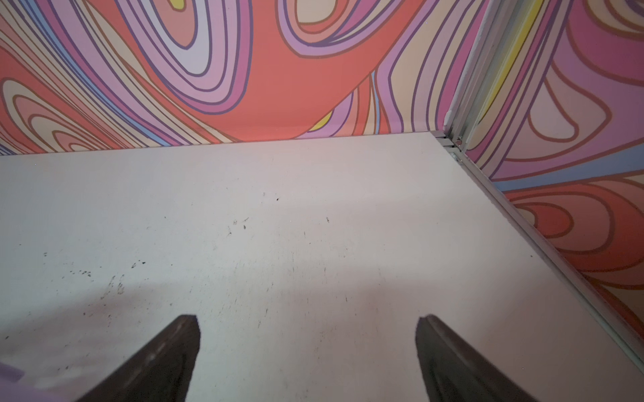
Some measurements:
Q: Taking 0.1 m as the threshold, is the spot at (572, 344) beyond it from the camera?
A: yes
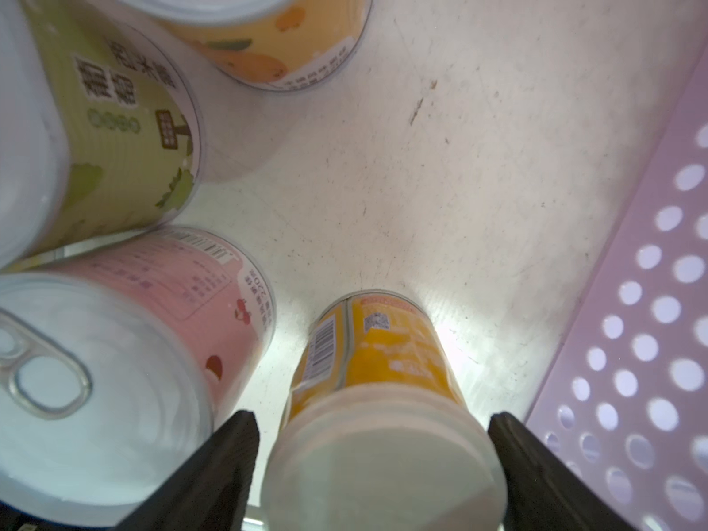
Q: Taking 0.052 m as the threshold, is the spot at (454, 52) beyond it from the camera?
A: yes
